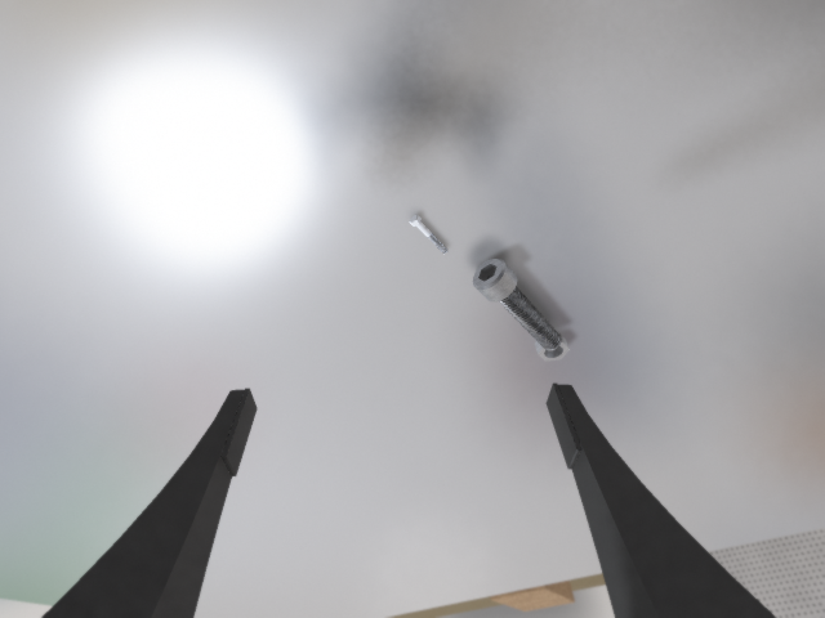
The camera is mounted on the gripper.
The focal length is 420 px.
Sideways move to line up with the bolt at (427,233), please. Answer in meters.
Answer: From here, 0.012 m to the right.
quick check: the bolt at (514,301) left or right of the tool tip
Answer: Going by the photo, right.
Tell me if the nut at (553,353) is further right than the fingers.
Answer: yep
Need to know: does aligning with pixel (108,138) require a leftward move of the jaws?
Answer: yep
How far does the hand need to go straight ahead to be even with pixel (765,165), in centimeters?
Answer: Estimated 8.3 cm.
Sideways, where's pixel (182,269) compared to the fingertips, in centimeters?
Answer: About 10.7 cm to the left, I think.
